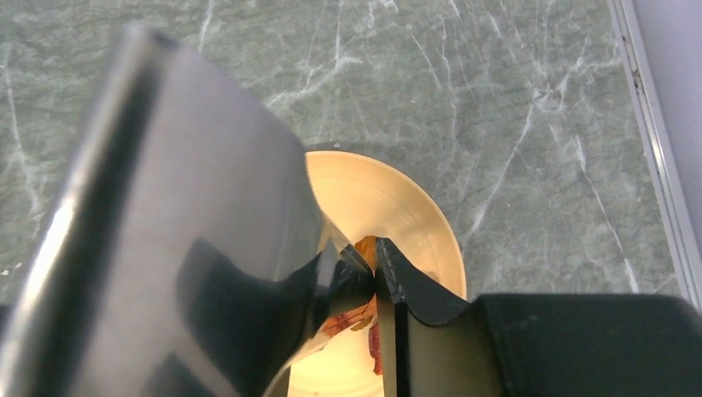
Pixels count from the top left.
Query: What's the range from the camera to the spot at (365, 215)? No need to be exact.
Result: 0.29 m
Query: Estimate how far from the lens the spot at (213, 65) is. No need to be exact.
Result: 0.30 m
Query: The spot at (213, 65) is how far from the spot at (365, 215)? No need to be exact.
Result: 0.18 m
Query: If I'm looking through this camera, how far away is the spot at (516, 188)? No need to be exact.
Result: 0.31 m
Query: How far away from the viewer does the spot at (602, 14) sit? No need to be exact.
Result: 0.34 m
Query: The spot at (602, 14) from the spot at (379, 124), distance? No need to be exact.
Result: 0.24 m
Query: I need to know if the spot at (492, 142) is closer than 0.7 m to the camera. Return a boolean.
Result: true
